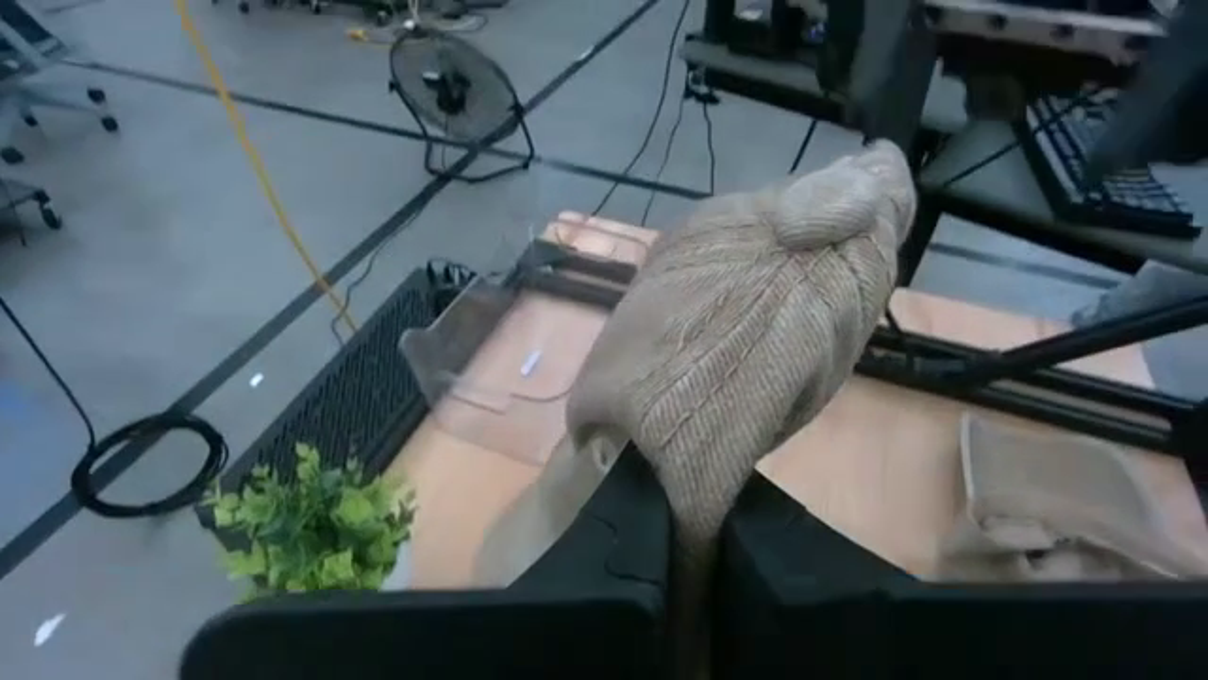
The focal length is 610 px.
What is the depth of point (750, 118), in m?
3.260
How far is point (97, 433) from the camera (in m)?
1.650
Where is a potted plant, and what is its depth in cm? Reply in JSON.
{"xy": [321, 522], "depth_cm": 38.1}
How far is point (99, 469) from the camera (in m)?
1.413
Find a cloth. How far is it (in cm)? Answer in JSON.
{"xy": [740, 327], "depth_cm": 7.8}
